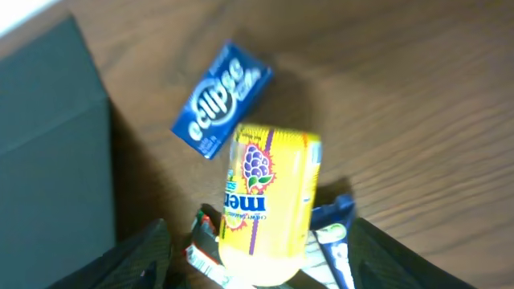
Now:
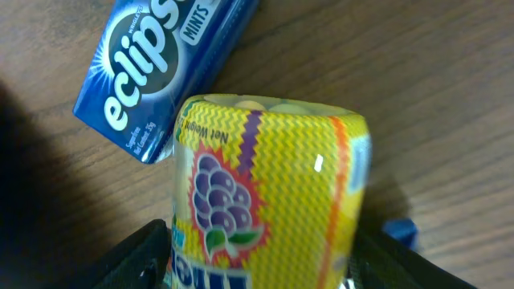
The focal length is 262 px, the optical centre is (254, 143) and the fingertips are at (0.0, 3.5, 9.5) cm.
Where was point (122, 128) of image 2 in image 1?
[198, 139]
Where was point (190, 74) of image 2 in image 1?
[237, 114]
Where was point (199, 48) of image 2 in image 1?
[242, 102]
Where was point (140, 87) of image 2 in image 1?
[211, 119]
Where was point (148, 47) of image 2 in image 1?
[218, 100]
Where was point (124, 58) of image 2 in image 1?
[205, 104]
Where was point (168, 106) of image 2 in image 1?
[224, 129]
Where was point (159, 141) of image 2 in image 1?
[216, 147]
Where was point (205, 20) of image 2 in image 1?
[247, 90]
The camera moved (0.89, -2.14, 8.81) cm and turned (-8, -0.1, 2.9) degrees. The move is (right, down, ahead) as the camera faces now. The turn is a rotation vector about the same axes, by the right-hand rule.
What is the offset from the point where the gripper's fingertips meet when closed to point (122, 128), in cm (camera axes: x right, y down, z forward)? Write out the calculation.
In image 1: (198, 139)
Lens distortion: small
Without the rotation = (198, 139) rotated by (8, 0.1, -2.9) degrees = (197, 105)
Disparity in x = 197 - 122 = 75 px
Pixels from centre = 197 - 254 = -57 px
Depth = (focal length * move right - pixels from centre * move ahead) / disparity = (262 * 0.89 - (-57) * 8.81) / 75 = (233.18 - (-502.17)) / 75 = 735.35 / 75 = 9.8 cm
Right of the camera = (x - centre x) * depth / focal length = (122 - 254) * 9.8 / 262 = -4.9 cm
Down from the camera = (y - centre y) * depth / focal length = (128 - 143) * 9.8 / 262 = -0.6 cm
From the fingertips = (right, down, depth) - fingertips = (-4.9, -0.6, 9.8) - (0.0, 3.5, 9.5) = (-4.9, -4.1, 0.3) cm
Between the fingers? no
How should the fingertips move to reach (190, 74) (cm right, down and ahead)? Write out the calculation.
In image 1: (237, 114)
Lens distortion: small
Without the rotation = (237, 114) rotated by (8, 0.1, -2.9) degrees = (235, 77)
Disparity in x = 235 - 190 = 45 px
Pixels from centre = 235 - 254 = -19 px
Depth = (focal length * move right - pixels from centre * move ahead) / disparity = (262 * 0.89 - (-19) * 8.81) / 45 = (233.18 - (-167.39)) / 45 = 400.57 / 45 = 8.9 cm
Right of the camera = (x - centre x) * depth / focal length = (190 - 254) * 8.9 / 262 = -2.2 cm
Down from the camera = (y - centre y) * depth / focal length = (74 - 143) * 8.9 / 262 = -2.3 cm
From the fingertips = (right, down, depth) - fingertips = (-2.2, -2.3, 8.9) - (0.0, 3.5, 9.5) = (-2.2, -5.8, -0.6) cm
Between the fingers? no
